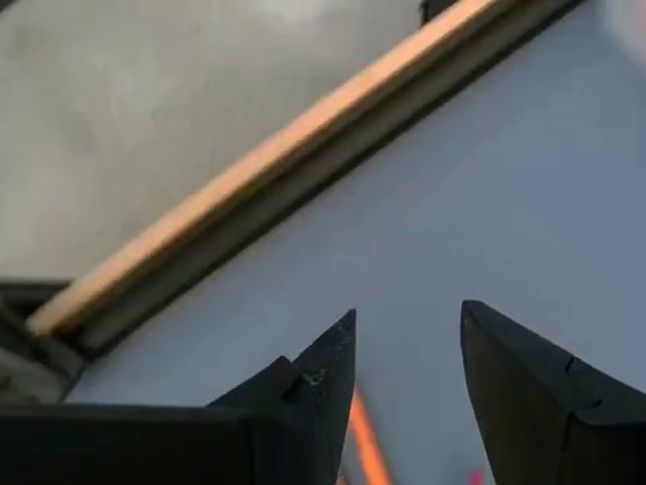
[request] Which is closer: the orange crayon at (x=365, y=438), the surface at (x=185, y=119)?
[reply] The orange crayon at (x=365, y=438) is the nearer one.
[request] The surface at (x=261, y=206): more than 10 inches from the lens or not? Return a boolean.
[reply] false
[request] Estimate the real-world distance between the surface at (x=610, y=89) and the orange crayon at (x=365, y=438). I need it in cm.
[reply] ~19.9 centimeters
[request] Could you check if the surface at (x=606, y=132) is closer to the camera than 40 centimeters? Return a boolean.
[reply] true
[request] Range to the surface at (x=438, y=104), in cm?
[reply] It's about 20.6 centimeters away.
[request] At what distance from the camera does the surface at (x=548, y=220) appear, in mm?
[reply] Depth: 194 millimeters.
